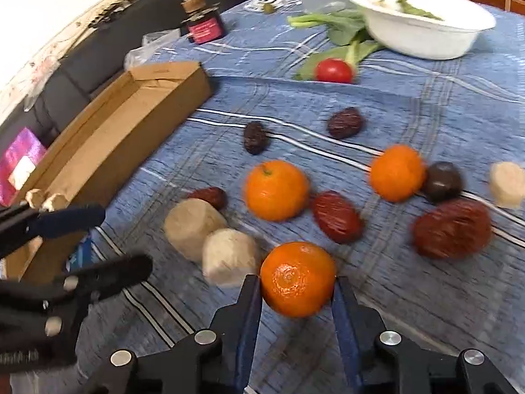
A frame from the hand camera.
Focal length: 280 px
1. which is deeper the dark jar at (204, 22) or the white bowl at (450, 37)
The dark jar is further away.
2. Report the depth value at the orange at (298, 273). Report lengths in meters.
0.105 m.
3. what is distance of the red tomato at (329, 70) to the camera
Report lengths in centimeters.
I'd estimate 21.1 cm.
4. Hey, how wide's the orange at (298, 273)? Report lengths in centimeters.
I'd estimate 2.9 cm.
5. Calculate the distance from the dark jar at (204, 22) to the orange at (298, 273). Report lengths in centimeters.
~44.2 cm
